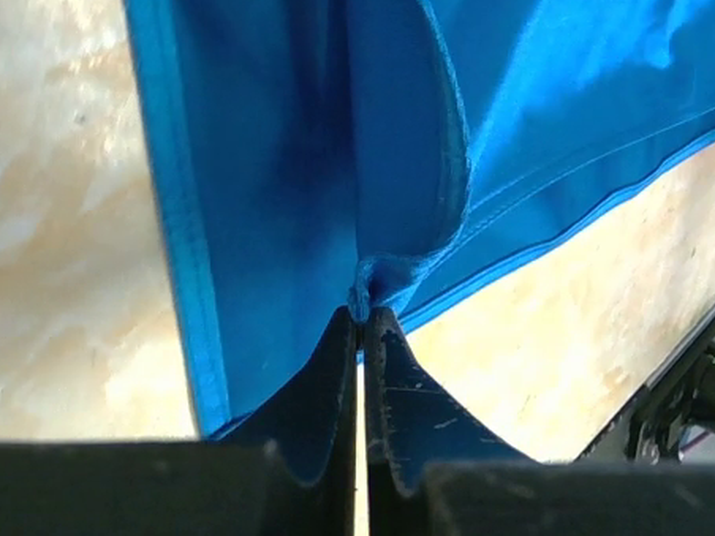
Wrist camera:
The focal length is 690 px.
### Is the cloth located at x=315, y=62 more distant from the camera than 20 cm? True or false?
False.

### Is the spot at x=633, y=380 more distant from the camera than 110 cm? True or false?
False.

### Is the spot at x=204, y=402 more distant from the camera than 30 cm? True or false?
False.

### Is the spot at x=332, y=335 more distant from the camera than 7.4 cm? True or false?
True.

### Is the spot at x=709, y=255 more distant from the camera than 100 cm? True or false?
False.

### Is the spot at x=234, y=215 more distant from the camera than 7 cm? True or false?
True.

